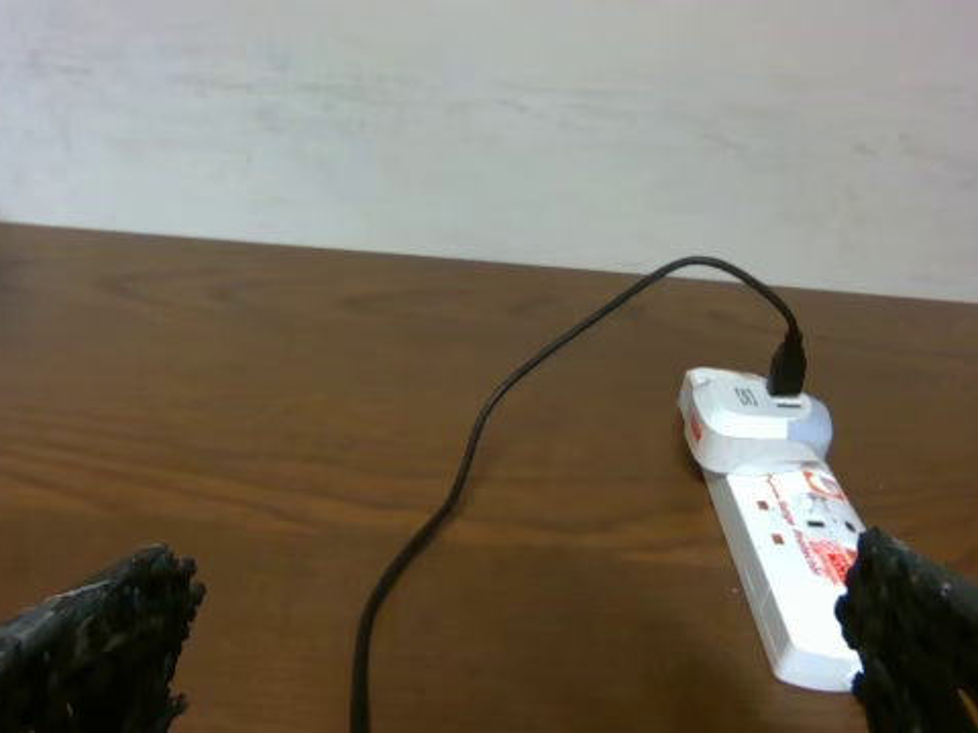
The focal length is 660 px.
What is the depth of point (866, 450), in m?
0.408
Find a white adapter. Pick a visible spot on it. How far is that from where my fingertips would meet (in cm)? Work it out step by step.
Where the fingertips would meet: pixel (500, 606), depth ≈ 9.5 cm
White adapter: pixel (758, 436), depth ≈ 32.4 cm
Forward = object depth − fingertip depth = 32.4 − 9.5 = 22.9 cm
Right of the fingertips ≈ 12.7 cm
Down from the fingertips ≈ 0.1 cm
Total distance = √(forward² + right² + down²) = √(22.9² + 12.7² + 0.1²) = 26.2 cm
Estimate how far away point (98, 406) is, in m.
0.392
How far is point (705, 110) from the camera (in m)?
0.544
